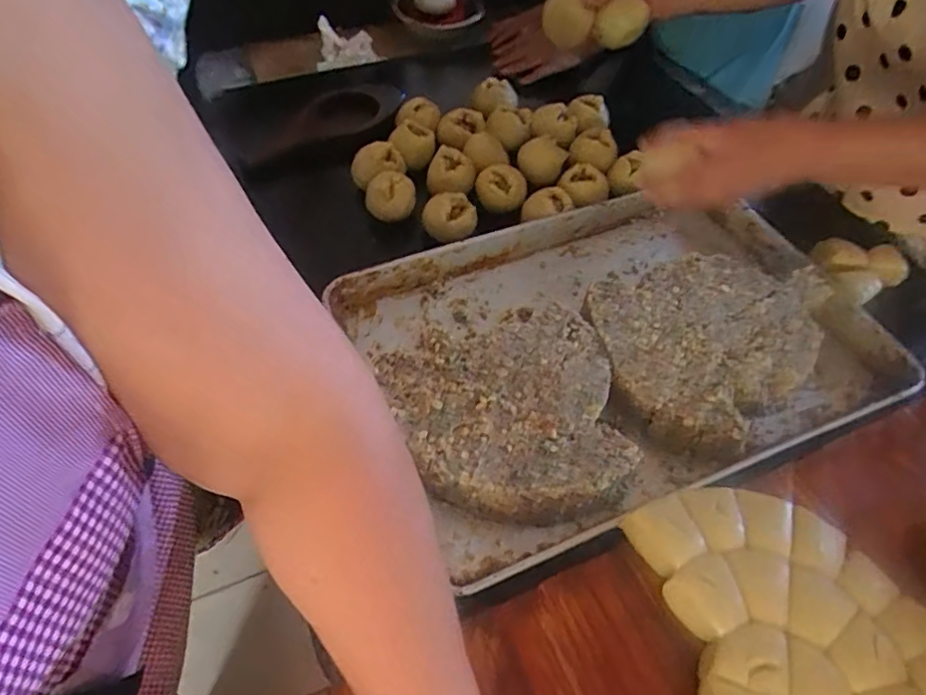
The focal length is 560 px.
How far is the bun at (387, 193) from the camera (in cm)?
78.6
